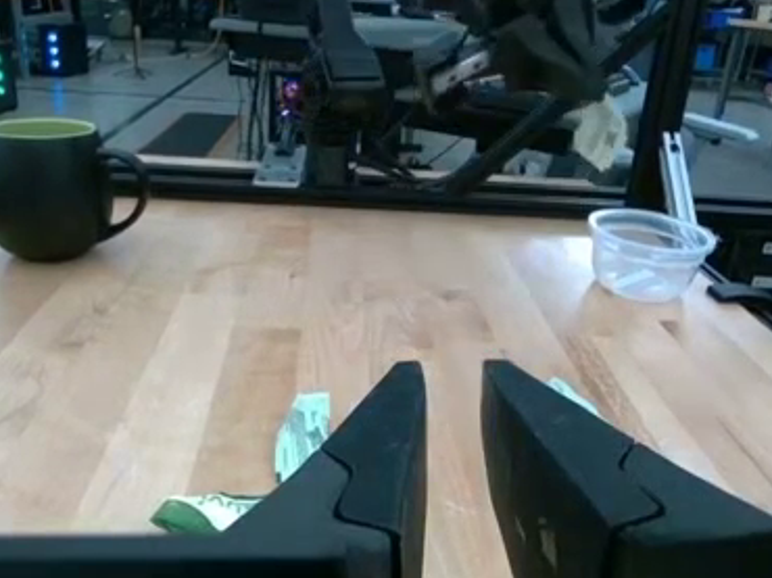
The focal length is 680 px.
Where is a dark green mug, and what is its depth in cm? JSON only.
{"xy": [42, 172], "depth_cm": 51.8}
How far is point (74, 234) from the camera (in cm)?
54.9
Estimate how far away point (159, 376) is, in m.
0.418
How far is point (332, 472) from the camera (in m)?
0.069
